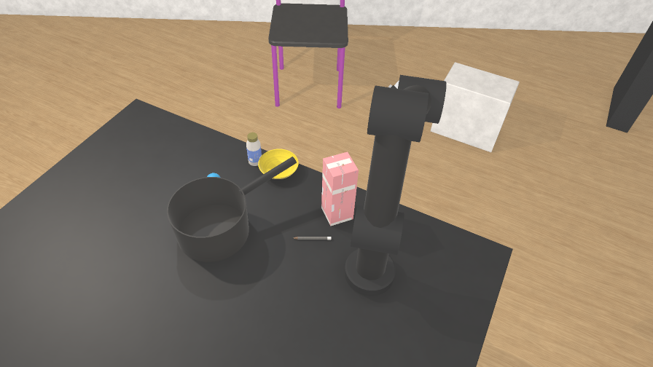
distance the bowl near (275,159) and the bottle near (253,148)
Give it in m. ~0.09 m
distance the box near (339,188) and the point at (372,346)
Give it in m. ~0.39 m
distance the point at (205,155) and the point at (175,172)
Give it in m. ~0.11 m
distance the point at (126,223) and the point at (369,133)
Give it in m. ~0.77 m
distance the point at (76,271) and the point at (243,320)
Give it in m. ~0.46 m
